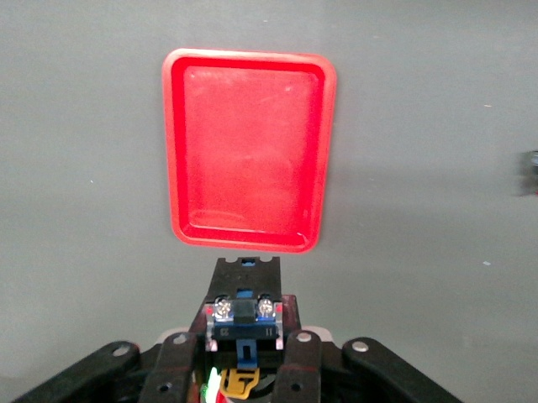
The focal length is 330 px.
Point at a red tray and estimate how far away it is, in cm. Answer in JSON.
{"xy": [249, 113], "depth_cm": 53.6}
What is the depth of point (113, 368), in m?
0.100
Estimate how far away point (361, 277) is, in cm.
63.1
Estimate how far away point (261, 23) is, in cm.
48.9
